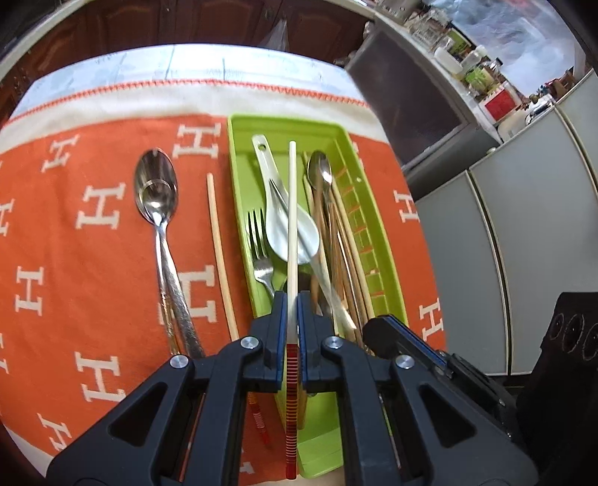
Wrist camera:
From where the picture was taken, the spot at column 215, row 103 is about 0.225 meters away.
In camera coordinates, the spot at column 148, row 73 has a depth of 0.215 meters.
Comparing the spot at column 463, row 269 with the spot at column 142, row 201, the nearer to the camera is the spot at column 142, row 201.
